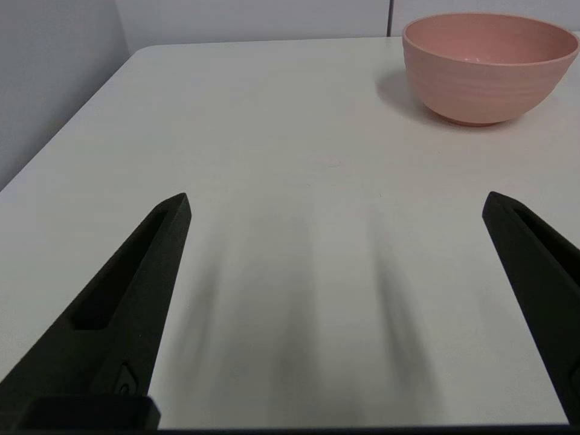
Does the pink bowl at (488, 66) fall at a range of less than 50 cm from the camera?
yes
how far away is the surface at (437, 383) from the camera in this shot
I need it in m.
The surface at (437, 383) sits about 0.179 m away.
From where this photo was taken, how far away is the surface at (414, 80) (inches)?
It's about 13.6 in away.
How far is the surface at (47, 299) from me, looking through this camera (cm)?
It's 23.8 cm away.
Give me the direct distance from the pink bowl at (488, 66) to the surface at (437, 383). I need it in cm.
23.7 cm
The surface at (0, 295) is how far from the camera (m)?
I'd say 0.243 m.
